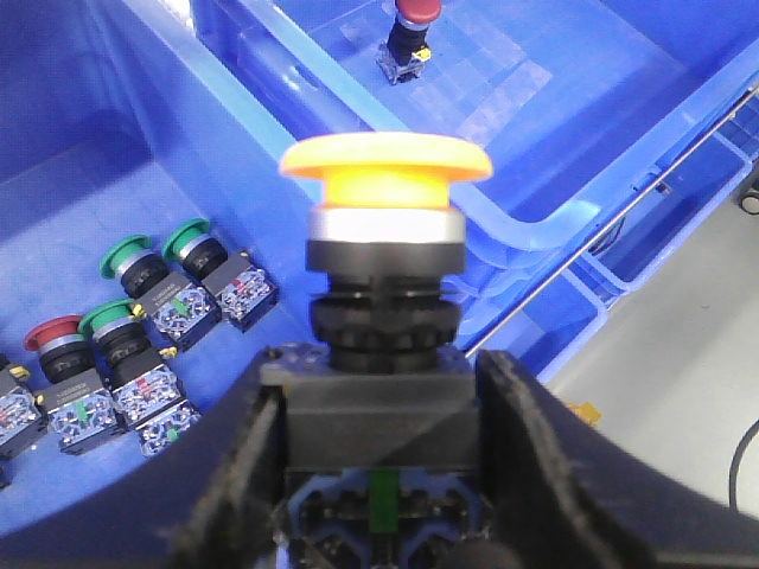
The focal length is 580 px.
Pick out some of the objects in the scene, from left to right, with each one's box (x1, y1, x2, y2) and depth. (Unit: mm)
1. blue plastic bin: [0, 0, 605, 536]; 445 mm
2. yellow plastic part: [8, 365, 31, 381]; 344 mm
3. black part with red cap: [24, 315, 95, 384]; 343 mm
4. black part with green cap: [78, 299, 162, 389]; 350 mm
5. black part with green cap: [100, 235, 170, 299]; 373 mm
6. black part with green cap: [162, 218, 229, 281]; 386 mm
7. blue plastic bin: [192, 0, 759, 346]; 551 mm
8. yellow plastic part: [280, 132, 493, 209]; 84 mm

